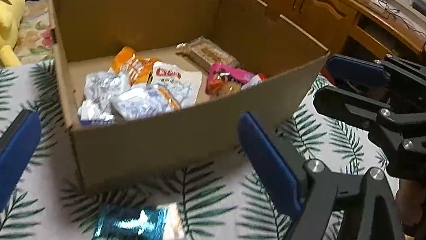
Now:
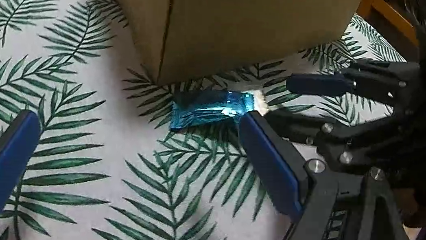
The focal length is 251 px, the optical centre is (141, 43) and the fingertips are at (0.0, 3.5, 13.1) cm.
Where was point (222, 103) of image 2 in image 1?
[136, 220]
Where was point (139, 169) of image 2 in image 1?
out of view
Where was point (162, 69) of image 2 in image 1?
[86, 188]
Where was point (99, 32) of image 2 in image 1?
[43, 138]
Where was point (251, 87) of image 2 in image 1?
[170, 199]
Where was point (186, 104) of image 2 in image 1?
[108, 216]
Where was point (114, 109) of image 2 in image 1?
[51, 215]
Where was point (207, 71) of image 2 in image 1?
[131, 183]
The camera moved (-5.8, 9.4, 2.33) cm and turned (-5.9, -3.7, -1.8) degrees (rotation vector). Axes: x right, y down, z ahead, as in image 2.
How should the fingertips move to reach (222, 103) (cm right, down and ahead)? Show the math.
In image 1: (136, 220)
Lens distortion: too large to triangulate
Depth ≈ 18.0 cm
Right of the camera ≈ 6.2 cm
Down from the camera ≈ 4.6 cm
Offset = (right, down, depth) - fingertips = (6.2, 4.6, 18.0) - (0.0, 3.5, 13.1) = (6.2, 1.1, 4.9) cm
Between the fingers? no
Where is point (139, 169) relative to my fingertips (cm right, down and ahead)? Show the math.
In image 1: out of view, so can't triangulate
Depth ≈ 15.1 cm
Right of the camera ≈ -0.1 cm
Down from the camera ≈ 8.4 cm
Offset = (right, down, depth) - fingertips = (-0.1, 8.4, 15.1) - (0.0, 3.5, 13.1) = (-0.1, 4.9, 2.0) cm
Between the fingers? no
